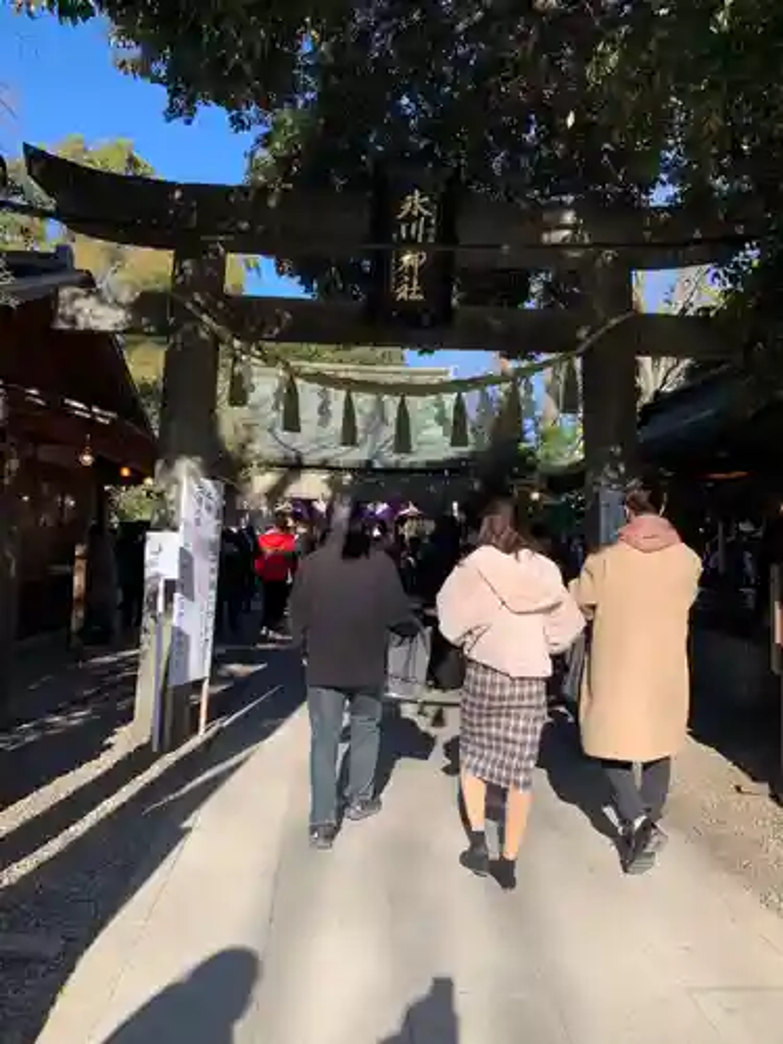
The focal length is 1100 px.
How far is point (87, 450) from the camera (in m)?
12.137
